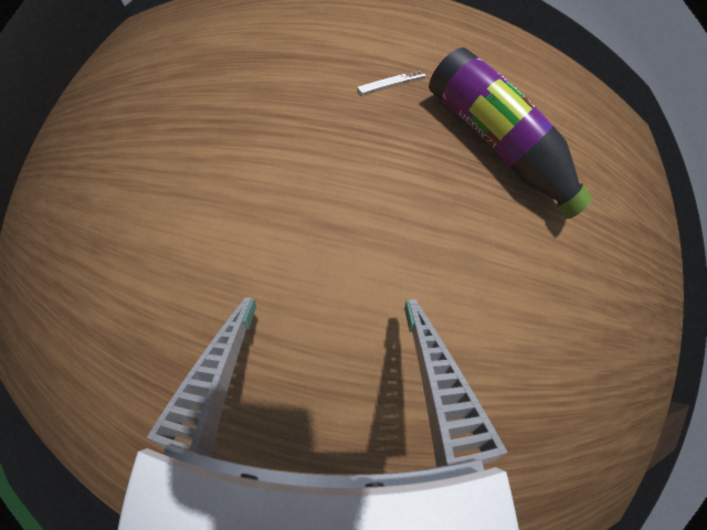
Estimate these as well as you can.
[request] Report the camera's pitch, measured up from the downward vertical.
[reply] roughly 10 degrees
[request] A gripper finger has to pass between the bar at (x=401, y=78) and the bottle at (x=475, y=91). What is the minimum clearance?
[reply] roughly 2.0 cm
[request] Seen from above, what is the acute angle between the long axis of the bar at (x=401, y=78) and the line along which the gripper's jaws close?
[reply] roughly 30 degrees
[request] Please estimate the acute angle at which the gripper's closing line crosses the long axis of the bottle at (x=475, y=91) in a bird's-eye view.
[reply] roughly 49 degrees
